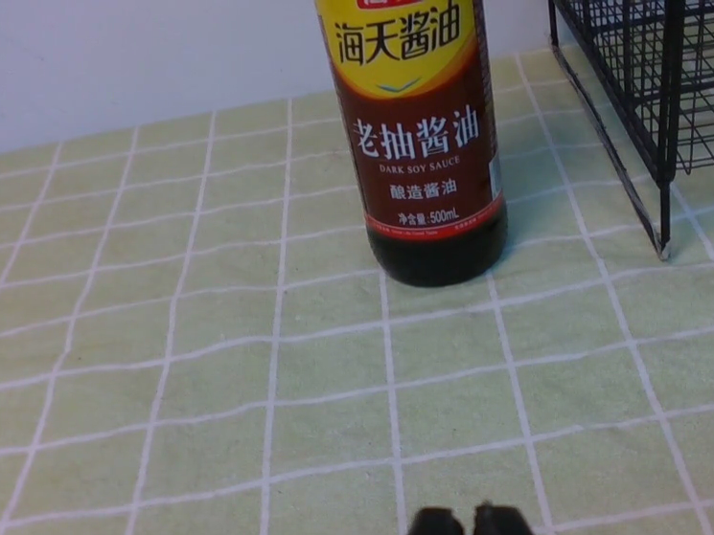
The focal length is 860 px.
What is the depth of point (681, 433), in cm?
29.8
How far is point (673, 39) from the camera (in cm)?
30.6
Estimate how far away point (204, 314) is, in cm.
38.4
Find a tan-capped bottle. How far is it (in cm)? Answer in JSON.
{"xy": [407, 44], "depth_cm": 29.1}
